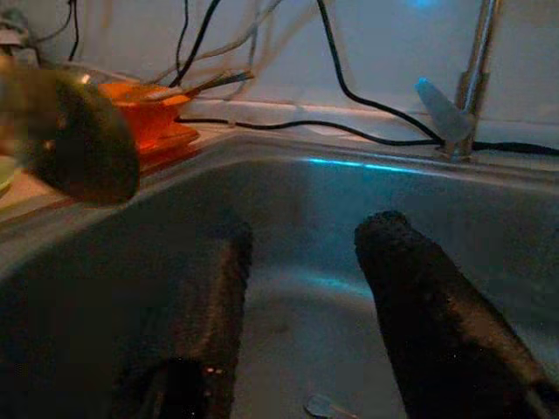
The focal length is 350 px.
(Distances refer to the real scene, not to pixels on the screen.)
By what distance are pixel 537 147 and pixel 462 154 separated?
90 mm

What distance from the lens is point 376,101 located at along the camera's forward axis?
0.44 metres

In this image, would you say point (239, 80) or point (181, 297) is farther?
point (239, 80)

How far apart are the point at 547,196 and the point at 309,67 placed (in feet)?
1.00

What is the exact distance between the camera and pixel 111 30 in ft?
1.89

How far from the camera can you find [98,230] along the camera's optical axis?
0.818ft

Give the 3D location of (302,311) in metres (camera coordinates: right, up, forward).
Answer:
(0.027, -0.124, 0.412)

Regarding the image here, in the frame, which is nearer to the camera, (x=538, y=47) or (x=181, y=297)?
(x=181, y=297)

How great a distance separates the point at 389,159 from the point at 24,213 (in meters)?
0.34

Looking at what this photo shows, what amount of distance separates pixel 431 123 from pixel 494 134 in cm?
7.0

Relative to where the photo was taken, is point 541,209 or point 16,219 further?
point 541,209

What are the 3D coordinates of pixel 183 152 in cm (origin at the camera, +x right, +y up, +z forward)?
(-10.6, 6.0, 38.7)

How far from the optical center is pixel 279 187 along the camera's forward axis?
16.27 inches

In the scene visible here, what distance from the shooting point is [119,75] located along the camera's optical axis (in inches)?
23.70

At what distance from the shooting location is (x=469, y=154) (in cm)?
37.2

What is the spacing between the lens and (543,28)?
350 millimetres

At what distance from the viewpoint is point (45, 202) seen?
24.1 cm

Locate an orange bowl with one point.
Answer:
[144,109]
